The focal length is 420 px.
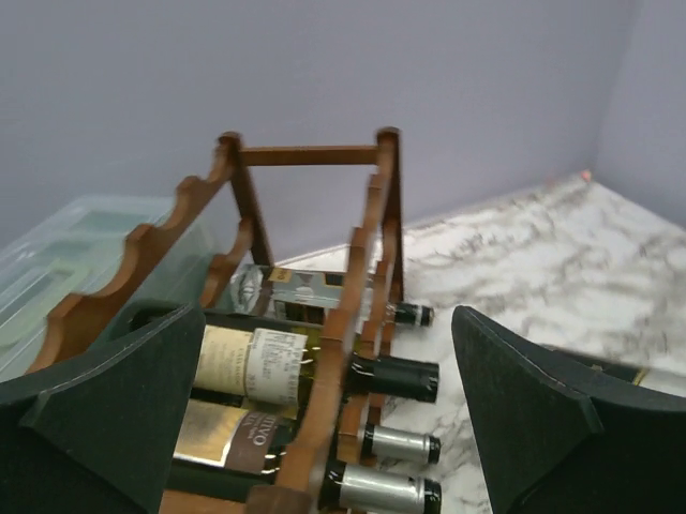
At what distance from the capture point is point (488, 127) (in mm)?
761

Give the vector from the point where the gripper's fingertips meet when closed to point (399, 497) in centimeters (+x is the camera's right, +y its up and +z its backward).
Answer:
(4.2, -13.9, -13.0)

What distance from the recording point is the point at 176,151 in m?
0.605

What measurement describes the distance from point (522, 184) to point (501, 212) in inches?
4.17

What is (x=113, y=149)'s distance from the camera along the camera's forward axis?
0.575 metres

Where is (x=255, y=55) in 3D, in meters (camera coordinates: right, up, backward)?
(-0.124, 0.283, -0.570)

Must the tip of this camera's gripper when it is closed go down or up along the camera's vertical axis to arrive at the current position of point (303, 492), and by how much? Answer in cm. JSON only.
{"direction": "down", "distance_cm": 8.3}

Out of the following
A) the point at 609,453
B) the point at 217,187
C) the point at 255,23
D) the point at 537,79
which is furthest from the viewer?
the point at 537,79

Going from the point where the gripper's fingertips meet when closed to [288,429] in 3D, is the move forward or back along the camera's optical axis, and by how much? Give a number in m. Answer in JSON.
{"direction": "forward", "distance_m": 0.149}

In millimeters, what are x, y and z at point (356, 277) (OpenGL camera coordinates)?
(7, -12, -317)

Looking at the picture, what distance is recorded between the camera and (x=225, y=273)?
20.91 inches

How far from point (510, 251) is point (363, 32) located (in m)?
0.419

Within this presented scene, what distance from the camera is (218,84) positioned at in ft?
1.883

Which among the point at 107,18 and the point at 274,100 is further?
the point at 274,100

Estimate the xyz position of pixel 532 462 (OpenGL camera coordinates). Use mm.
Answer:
(39, -42, -88)

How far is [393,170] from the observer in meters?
0.495

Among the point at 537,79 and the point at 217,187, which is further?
the point at 537,79

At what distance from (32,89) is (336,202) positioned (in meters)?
0.446

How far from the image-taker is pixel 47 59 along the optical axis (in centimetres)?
49.7

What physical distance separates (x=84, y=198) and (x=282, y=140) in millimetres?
288

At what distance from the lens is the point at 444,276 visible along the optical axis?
2.236ft

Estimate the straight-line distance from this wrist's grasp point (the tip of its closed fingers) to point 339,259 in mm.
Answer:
599

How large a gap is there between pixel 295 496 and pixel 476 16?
2.294 ft

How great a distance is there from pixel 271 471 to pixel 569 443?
24.6 centimetres

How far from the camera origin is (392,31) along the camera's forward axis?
612 millimetres

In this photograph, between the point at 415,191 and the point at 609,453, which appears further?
the point at 415,191

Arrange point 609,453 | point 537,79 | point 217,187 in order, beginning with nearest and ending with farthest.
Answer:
point 609,453 → point 217,187 → point 537,79
